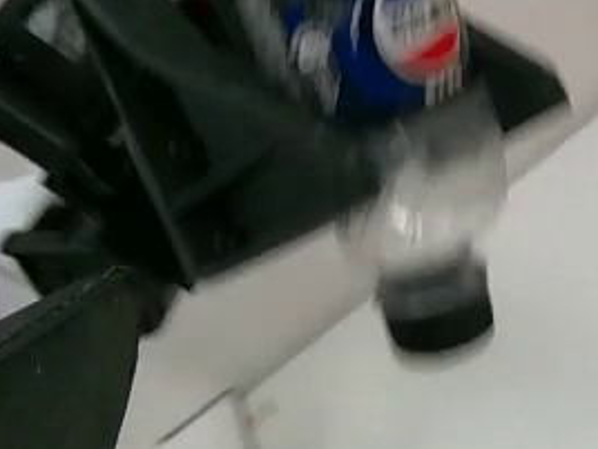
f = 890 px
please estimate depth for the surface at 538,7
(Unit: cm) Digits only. 88.8
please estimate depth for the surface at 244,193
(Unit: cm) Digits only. 24.2
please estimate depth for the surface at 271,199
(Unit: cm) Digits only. 23.5
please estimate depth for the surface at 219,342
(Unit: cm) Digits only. 94.9
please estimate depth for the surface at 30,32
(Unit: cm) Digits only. 33.3
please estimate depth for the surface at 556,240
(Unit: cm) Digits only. 80.5
